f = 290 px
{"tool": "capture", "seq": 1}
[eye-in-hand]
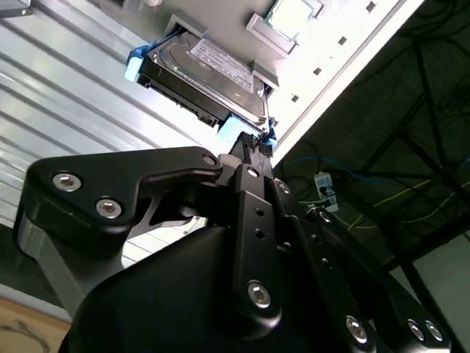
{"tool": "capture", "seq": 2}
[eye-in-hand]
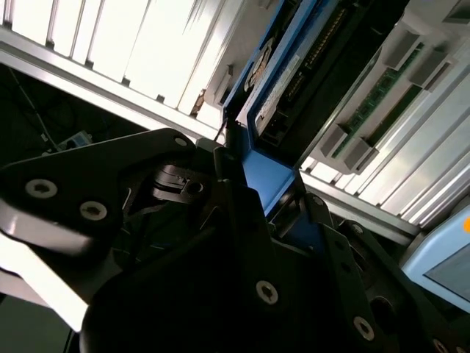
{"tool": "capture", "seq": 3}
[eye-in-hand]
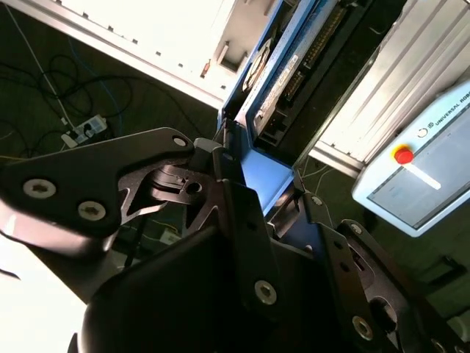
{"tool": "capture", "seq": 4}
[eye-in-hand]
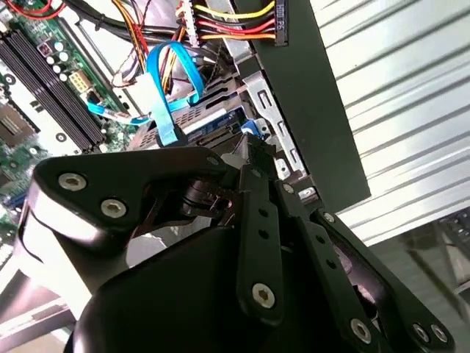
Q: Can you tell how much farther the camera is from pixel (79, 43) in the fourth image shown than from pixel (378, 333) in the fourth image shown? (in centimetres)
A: 23
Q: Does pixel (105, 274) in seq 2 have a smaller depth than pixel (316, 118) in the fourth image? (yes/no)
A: Yes.
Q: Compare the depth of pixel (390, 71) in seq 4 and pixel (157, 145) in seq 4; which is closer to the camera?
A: pixel (157, 145) in seq 4
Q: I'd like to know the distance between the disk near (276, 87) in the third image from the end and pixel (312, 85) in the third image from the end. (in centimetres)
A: 2
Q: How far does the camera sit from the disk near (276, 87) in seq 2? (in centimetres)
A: 13
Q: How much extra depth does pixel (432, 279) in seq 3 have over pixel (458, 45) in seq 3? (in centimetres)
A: 153
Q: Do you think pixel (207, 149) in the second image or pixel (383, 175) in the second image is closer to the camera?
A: pixel (207, 149) in the second image
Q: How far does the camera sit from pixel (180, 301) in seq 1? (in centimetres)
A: 6
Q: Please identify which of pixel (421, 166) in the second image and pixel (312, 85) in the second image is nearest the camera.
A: pixel (312, 85) in the second image
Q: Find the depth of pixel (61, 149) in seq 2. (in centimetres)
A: 121
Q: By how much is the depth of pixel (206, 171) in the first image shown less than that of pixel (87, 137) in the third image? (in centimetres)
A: 129
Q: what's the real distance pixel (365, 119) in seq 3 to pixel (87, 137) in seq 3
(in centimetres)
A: 129
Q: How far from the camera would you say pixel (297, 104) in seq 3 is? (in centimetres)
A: 12
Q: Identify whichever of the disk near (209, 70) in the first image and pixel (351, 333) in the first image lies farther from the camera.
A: disk near (209, 70) in the first image
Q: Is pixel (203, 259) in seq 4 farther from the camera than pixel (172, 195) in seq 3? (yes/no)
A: No.
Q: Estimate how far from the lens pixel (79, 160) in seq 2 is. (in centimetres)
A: 8
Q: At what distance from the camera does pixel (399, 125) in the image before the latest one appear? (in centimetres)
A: 54
